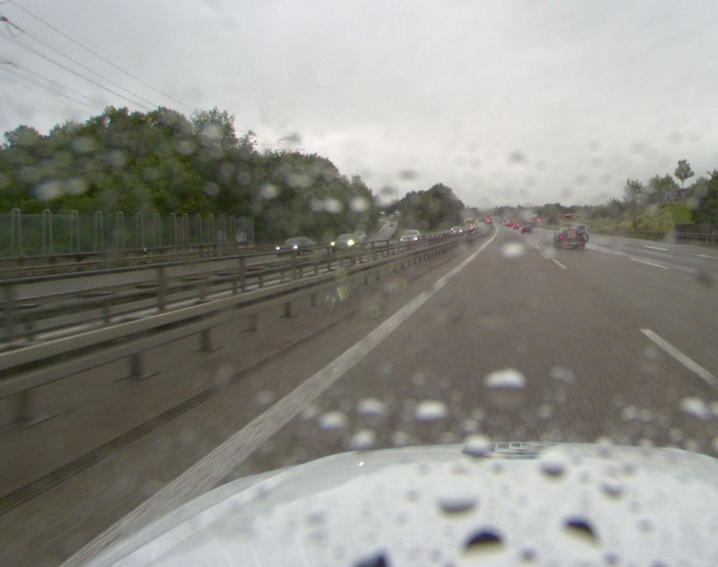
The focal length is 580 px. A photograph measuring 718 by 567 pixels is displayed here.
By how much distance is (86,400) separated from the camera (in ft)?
19.2

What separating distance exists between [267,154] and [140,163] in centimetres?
1552

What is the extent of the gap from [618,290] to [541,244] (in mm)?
22915

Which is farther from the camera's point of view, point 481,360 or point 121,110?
point 121,110

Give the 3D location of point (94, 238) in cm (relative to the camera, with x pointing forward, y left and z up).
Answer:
(4056, 1543, 297)

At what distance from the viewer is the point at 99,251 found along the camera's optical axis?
40639mm

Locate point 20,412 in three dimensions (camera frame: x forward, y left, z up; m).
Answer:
(5.38, 2.48, -0.95)

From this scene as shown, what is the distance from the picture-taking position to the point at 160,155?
2448 inches

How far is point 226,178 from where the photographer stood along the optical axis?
59.9 m

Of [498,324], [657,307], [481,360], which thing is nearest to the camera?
[481,360]

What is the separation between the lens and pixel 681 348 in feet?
21.3

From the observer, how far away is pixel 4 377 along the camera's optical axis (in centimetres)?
470

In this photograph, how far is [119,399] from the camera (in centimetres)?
585

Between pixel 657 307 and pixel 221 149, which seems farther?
pixel 221 149

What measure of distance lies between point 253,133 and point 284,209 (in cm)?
1293

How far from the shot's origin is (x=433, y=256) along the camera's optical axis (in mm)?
28413

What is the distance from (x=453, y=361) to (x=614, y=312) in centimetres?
426

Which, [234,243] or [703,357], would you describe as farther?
[234,243]

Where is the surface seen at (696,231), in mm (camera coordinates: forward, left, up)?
(42049, -27382, 3919)

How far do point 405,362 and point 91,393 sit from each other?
2.95 metres

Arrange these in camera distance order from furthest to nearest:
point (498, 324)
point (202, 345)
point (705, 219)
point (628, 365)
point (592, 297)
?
1. point (705, 219)
2. point (592, 297)
3. point (498, 324)
4. point (202, 345)
5. point (628, 365)

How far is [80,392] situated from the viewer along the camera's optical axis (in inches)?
240

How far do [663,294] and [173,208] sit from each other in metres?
50.1
